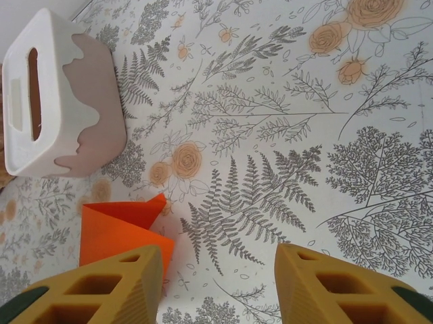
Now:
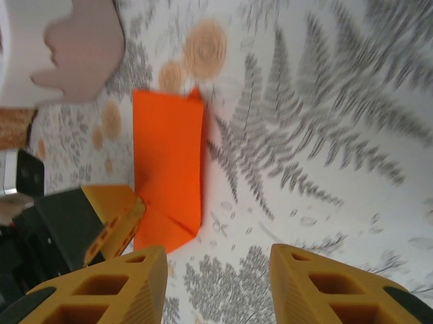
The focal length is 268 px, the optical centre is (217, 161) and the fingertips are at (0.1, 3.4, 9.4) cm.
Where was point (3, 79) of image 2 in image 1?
[34, 159]
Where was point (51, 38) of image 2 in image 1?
[81, 137]
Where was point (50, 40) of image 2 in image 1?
[80, 138]
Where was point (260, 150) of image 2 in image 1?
[216, 229]
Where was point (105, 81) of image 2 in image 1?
[102, 165]
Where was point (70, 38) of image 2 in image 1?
[93, 138]
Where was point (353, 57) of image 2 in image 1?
[270, 182]
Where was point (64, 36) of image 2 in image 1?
[89, 135]
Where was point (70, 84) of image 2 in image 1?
[76, 165]
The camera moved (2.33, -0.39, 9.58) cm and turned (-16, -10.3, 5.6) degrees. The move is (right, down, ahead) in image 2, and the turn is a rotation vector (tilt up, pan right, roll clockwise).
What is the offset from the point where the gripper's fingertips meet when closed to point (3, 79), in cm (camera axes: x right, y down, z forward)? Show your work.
Match in image 1: (34, 159)
Lens distortion: small
Corrected for the turn = (34, 159) rotated by (16, 10.3, -5.6) degrees = (90, 101)
Disparity in x = 90 − 3 = 87 px
Pixels from centre = 90 − 217 = -127 px
Depth = (focal length × move right − pixels from centre × move ahead) ÷ disparity = (268 × 2.33 − (-127) × 9.58) ÷ 87 = (624.44 − (-1216.66)) ÷ 87 = 1841.1 ÷ 87 = 21.2 cm
Right of the camera ≈ -17.2 cm
Down from the camera ≈ -6.5 cm
Offset = (right, down, depth) − fingertips = (-17.2, -6.5, 21.2) − (0.1, 3.4, 9.4) = (-17.3, -9.9, 11.8) cm
Between the fingers? no
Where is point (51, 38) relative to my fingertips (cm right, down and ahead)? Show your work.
Match in image 1: (81, 137)
Lens distortion: small
Corrected for the turn = (81, 137) rotated by (16, 10.3, -5.6) degrees = (126, 74)
Disparity in x = 126 − 51 = 75 px
Pixels from centre = 126 − 217 = -91 px
Depth = (focal length × move right − pixels from centre × move ahead) ÷ disparity = (268 × 2.33 − (-91) × 9.58) ÷ 75 = (624.44 − (-871.78)) ÷ 75 = 1496.22 ÷ 75 = 19.9 cm
Right of the camera ≈ -12.4 cm
Down from the camera ≈ -9.4 cm
Offset = (right, down, depth) − fingertips = (-12.4, -9.4, 19.9) − (0.1, 3.4, 9.4) = (-12.5, -12.8, 10.5) cm
Between the fingers? no
